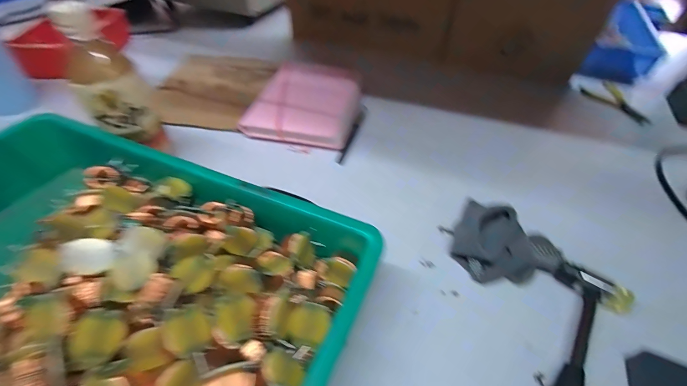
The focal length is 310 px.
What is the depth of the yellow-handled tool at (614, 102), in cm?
55.3
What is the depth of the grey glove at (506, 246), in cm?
33.0
